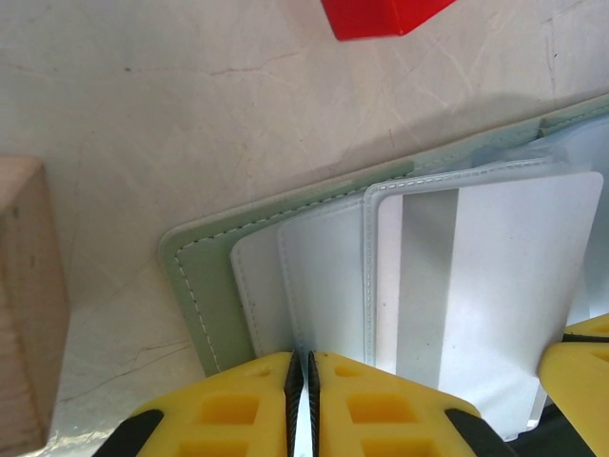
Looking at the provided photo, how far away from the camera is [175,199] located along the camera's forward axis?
69mm

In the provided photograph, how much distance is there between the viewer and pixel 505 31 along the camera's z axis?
87mm

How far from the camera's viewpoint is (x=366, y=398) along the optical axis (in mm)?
69

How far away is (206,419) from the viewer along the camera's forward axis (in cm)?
6.7

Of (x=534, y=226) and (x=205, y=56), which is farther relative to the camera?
(x=534, y=226)

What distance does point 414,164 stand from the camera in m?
0.089

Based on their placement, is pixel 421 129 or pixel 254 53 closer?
pixel 254 53

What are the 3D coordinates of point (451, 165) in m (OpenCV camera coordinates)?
(0.038, -0.016, 0.093)

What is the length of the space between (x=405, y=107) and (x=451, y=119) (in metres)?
0.015

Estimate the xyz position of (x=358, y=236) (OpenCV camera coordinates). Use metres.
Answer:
(0.013, 0.002, 0.085)

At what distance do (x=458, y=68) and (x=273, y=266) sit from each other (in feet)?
0.203

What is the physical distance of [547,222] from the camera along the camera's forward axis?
3.52 inches

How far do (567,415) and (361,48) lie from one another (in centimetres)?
11.0

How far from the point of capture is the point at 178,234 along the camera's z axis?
0.236 feet

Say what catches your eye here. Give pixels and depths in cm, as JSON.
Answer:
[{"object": "white credit card", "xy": [494, 286], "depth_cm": 9.5}, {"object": "wooden block", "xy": [24, 304], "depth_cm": 4.0}]

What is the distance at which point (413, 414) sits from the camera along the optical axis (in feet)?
0.205

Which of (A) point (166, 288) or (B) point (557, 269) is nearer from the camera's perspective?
(A) point (166, 288)

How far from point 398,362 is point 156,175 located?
7.8cm
